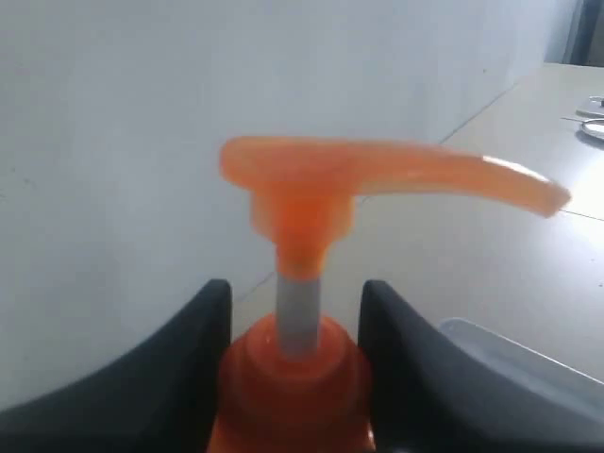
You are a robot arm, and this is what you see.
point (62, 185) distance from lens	37.8 cm
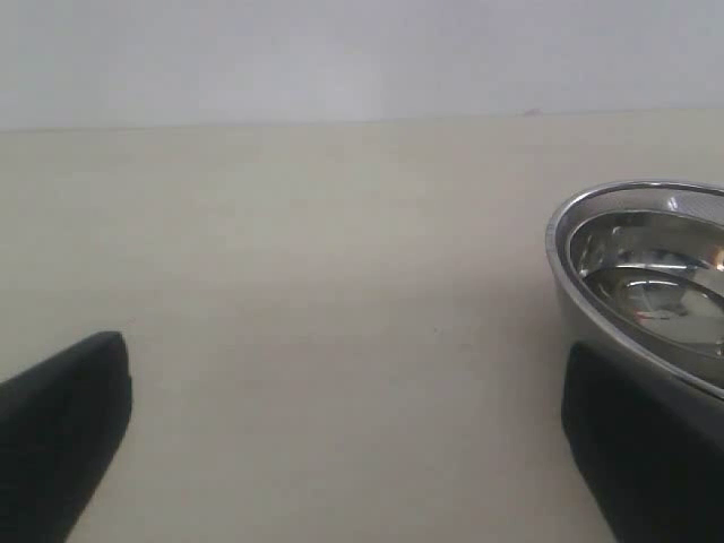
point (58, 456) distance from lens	8.4 cm
